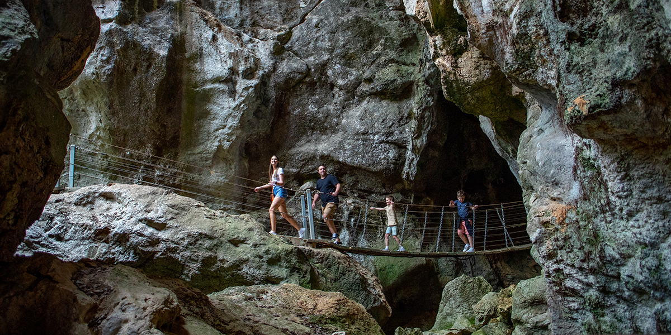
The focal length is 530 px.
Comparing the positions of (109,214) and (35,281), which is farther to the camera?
(109,214)

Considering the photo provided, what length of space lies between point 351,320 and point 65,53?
2.45m

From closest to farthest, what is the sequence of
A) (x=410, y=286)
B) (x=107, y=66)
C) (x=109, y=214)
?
(x=109, y=214)
(x=107, y=66)
(x=410, y=286)

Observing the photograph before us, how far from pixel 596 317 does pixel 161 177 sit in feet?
22.0

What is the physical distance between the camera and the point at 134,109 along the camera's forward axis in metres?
8.44

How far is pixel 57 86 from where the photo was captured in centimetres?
305

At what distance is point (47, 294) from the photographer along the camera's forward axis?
2.31 m

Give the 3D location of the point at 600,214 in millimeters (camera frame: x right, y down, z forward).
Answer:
(2090, 373, 4164)

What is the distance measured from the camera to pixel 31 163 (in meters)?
2.50

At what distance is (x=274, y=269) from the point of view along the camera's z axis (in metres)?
5.24

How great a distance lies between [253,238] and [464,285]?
157 inches

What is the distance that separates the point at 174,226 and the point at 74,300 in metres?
2.83

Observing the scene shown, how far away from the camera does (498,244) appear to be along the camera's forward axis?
405 inches

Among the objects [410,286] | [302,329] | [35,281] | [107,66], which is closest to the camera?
[35,281]

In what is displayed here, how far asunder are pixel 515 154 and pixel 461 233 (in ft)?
5.60

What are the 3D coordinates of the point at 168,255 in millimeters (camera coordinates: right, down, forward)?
(-1582, 832, 4984)

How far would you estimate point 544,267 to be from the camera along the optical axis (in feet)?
15.8

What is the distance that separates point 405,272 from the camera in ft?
30.8

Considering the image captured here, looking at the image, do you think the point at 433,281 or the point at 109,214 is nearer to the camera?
the point at 109,214

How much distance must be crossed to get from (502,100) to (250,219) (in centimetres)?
375

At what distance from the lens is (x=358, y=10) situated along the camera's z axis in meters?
9.64

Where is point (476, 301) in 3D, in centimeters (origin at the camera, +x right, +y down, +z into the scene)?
(210, 200, 788)
